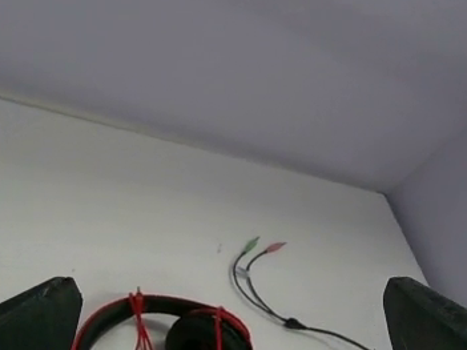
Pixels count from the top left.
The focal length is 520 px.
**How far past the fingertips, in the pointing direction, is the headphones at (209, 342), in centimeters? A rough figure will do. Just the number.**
15

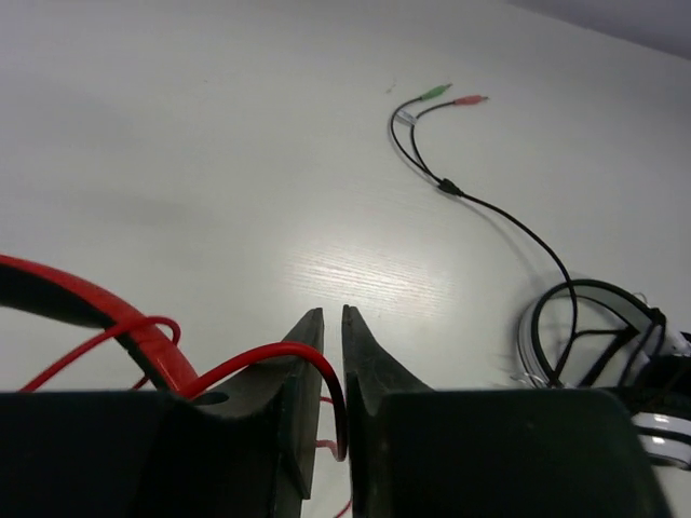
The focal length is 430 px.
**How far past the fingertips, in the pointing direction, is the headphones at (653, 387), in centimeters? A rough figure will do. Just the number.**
7

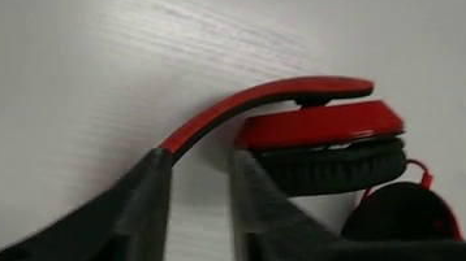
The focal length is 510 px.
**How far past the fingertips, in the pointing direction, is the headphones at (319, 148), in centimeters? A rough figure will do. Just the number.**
5

